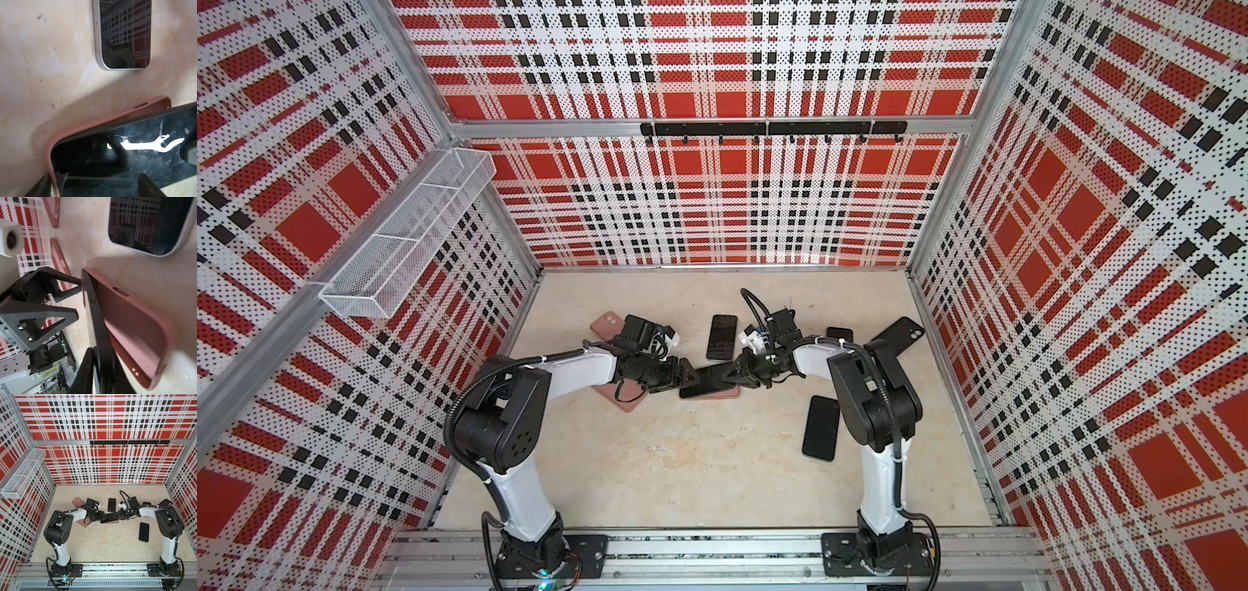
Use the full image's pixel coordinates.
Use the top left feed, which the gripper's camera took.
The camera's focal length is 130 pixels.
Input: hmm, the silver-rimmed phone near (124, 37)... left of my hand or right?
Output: Right.
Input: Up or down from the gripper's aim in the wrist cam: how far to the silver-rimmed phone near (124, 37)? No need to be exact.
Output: Up 4 in.
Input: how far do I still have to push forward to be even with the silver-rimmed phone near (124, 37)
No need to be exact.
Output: ~3 in.
